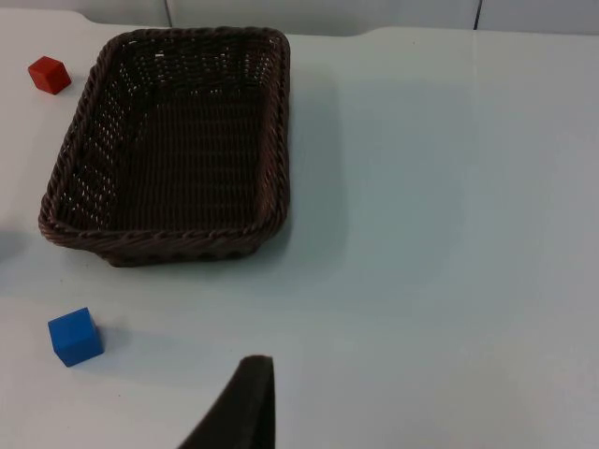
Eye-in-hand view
Do you know how wide the red cube near (50,74) is? Use cm. Digits only.
Answer: 3.9
Which is more close to camera, the small blue cube near (76,338) or the red cube near (50,74)?
Answer: small blue cube
